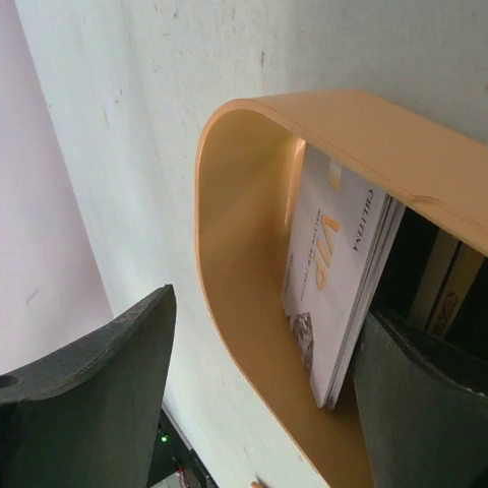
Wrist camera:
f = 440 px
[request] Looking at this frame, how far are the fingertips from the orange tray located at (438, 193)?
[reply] The gap is 8.3 cm.
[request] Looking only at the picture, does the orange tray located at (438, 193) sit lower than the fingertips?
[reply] No.
